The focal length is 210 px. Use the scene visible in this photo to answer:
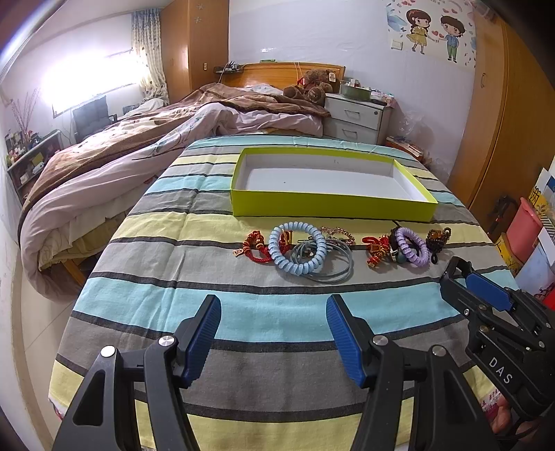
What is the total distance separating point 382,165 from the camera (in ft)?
1.12

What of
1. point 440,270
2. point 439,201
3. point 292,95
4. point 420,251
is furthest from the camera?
point 292,95

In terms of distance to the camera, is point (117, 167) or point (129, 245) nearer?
point (129, 245)

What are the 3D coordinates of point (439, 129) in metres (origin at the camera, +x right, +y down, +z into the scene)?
(1.258, -0.866, 1.089)

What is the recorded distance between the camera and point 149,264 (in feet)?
0.60

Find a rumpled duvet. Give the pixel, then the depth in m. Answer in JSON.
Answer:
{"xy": [139, 156], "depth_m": 0.532}

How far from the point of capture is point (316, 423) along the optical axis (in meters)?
0.10

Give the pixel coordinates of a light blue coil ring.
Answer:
(278, 250)

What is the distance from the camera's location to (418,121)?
116.8 centimetres

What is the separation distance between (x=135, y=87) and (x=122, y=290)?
304.7cm

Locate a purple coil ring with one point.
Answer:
(402, 239)

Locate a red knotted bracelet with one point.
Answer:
[257,246]

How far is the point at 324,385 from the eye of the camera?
11.6cm

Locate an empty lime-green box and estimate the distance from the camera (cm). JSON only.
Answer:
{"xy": [330, 208], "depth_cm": 23.8}

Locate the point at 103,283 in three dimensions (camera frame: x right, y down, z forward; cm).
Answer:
(-17.0, 4.0, 15.9)

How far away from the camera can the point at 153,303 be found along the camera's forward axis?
154 millimetres

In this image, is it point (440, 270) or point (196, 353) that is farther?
point (440, 270)

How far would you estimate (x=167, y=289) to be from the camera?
0.17m

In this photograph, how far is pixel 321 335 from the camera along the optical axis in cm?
14.4

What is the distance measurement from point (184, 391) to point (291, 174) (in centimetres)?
31.0

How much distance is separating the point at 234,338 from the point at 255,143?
1.357 ft

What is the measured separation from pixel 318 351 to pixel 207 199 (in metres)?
0.22
